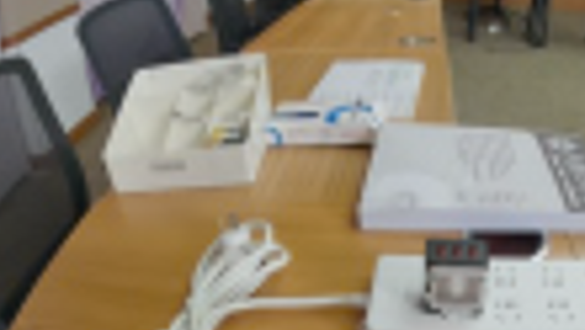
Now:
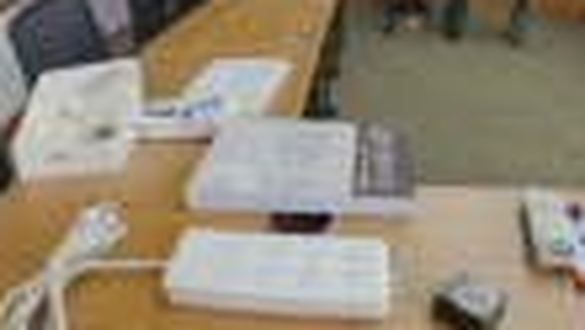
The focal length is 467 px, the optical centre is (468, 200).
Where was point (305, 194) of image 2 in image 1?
[512, 210]
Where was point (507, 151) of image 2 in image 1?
out of view
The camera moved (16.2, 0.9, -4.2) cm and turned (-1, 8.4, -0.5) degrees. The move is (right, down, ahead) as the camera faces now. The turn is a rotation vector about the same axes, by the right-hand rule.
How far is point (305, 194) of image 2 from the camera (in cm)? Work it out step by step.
In image 1: (512, 210)
Lens distortion: too large to triangulate
Depth by eye ≈ 51.2 cm
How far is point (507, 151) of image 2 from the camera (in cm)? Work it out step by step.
In image 1: out of view, so can't triangulate
Depth by eye ≈ 234.3 cm
